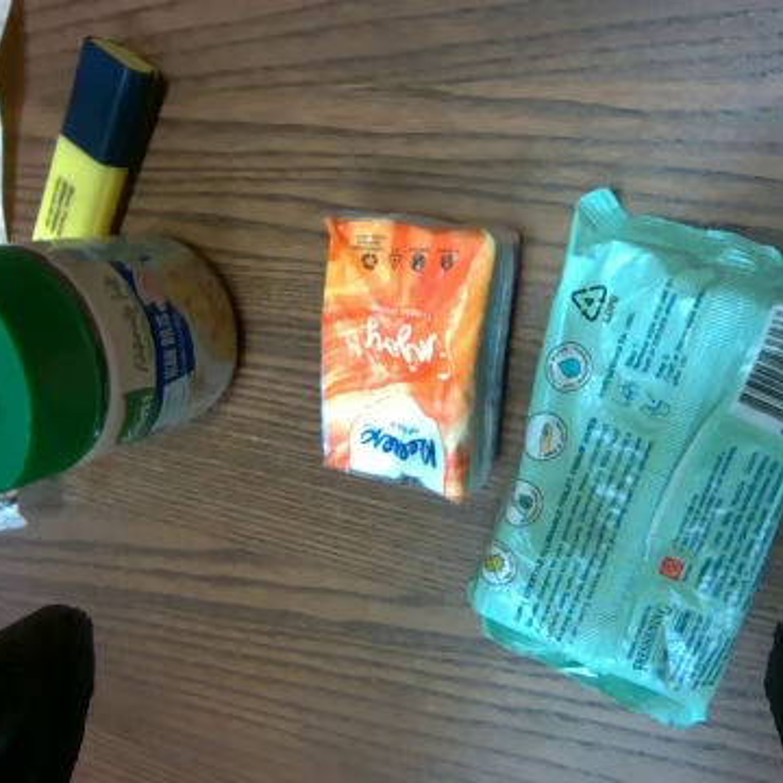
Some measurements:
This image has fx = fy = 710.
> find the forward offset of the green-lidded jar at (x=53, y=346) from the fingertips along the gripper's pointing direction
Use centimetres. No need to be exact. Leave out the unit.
9
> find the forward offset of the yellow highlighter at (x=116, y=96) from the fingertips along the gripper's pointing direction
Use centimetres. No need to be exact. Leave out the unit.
17
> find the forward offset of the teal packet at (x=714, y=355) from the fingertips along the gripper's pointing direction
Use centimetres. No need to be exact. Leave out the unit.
8
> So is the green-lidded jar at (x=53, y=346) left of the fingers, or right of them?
left
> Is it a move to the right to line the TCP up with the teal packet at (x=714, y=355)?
yes
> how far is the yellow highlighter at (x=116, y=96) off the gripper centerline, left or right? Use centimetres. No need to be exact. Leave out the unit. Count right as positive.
-10
